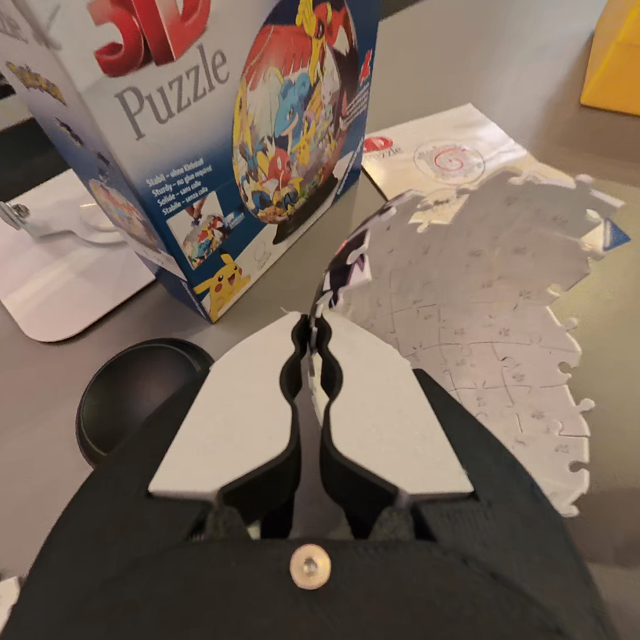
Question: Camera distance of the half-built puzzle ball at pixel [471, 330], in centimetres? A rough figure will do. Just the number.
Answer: 17

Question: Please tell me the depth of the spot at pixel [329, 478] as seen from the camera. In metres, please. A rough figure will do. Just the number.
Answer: 0.07

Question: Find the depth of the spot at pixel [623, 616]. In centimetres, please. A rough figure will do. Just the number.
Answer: 15

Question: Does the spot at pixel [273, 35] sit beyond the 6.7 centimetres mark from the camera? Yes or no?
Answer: yes

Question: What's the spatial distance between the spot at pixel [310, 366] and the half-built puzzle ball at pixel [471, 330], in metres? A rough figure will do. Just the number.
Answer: 0.09

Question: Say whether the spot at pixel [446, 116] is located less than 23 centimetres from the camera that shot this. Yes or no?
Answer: no

